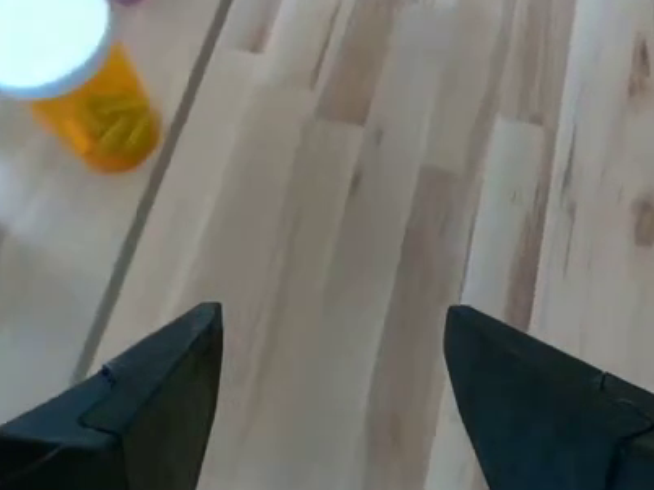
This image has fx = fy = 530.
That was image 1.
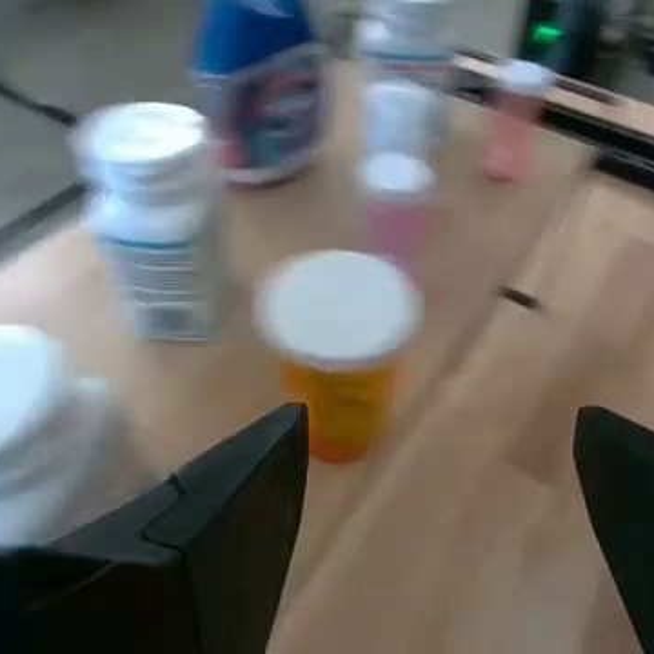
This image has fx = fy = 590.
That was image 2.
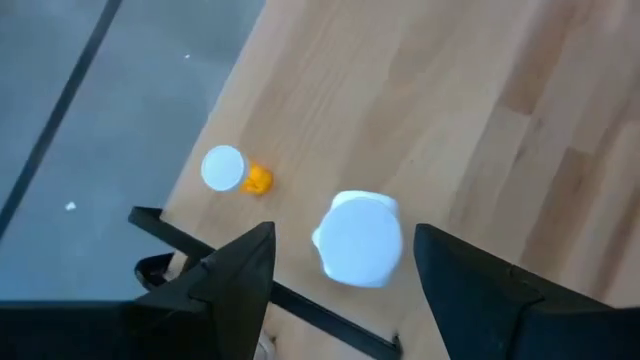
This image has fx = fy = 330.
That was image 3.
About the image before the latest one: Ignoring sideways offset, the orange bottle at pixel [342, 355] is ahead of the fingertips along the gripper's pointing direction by 6 cm.
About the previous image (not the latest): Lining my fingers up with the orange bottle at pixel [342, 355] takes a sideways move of 3 cm left.
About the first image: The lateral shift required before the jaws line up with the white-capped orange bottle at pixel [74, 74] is 8 cm left.
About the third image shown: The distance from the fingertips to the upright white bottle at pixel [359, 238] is 4 cm.
